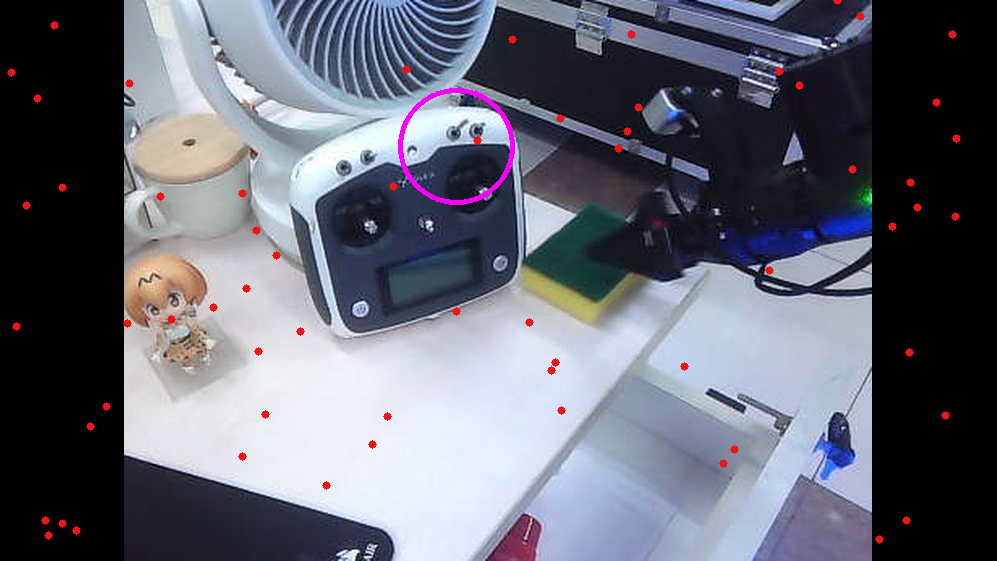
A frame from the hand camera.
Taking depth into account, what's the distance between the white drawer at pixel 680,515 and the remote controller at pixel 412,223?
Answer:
around 0.339 metres
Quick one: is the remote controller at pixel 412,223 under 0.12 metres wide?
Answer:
no
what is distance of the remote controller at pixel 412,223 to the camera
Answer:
around 0.533 metres
